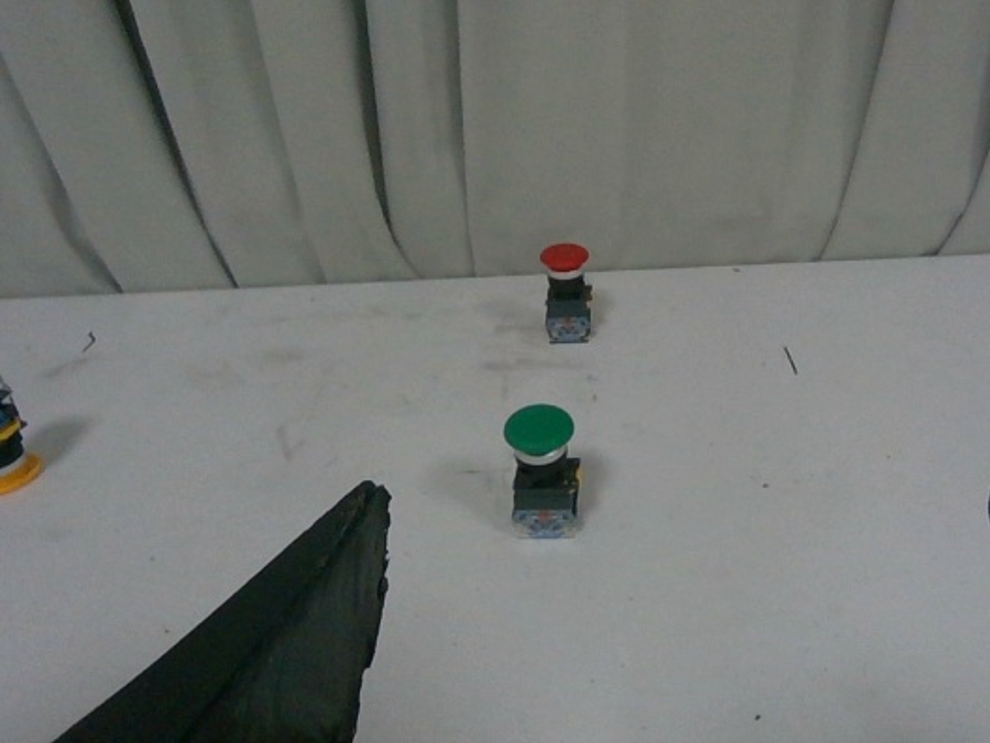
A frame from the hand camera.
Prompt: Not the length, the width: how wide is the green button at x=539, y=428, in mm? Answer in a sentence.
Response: The span of the green button at x=539, y=428 from edge to edge is 36 millimeters.

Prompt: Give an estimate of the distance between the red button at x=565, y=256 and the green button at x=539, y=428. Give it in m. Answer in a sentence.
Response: The distance from the red button at x=565, y=256 to the green button at x=539, y=428 is 0.207 meters.

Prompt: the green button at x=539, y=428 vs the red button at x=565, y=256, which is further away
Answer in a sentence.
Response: Given the green button at x=539, y=428 and the red button at x=565, y=256, the farther one from the lens is the red button.

